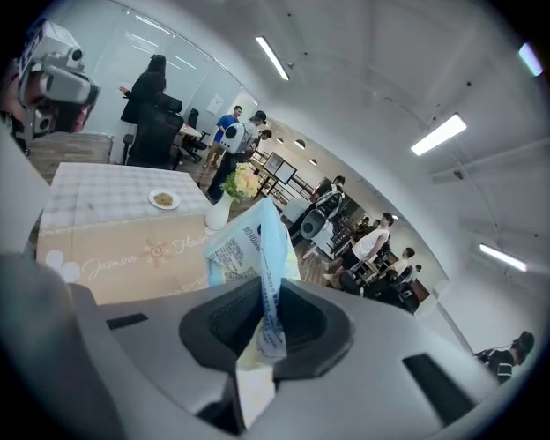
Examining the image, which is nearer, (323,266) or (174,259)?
(174,259)

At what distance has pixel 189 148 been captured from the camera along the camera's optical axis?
9.079ft

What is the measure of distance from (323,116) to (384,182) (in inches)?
90.57

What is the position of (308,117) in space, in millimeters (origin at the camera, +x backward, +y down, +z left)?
(-3078, -2819, -929)

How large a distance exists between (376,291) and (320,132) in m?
3.660

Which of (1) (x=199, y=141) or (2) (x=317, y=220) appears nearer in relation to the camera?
(2) (x=317, y=220)

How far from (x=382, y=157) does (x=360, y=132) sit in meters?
0.808

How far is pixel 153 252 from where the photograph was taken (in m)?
0.352

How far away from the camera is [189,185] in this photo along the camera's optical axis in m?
0.759

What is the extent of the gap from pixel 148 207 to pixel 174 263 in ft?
0.958

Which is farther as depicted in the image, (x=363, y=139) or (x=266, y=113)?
(x=266, y=113)

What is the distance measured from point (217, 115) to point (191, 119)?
0.802 m

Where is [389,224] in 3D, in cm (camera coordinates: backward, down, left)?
(-189.5, 9.0, -195.6)

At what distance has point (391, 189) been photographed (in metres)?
2.546

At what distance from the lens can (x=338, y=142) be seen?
9.502 feet

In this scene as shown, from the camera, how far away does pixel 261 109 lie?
11.928 ft

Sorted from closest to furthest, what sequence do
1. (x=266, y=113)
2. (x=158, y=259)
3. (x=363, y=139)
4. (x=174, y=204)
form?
(x=158, y=259) → (x=174, y=204) → (x=363, y=139) → (x=266, y=113)

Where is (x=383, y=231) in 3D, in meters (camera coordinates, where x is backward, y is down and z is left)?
(-1.907, 0.207, -1.842)

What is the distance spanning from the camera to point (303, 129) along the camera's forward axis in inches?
125.88

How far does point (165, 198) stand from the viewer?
0.526 m

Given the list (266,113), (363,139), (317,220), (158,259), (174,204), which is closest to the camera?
(158,259)

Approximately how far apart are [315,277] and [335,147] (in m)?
3.049

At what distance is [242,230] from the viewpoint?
0.120 metres
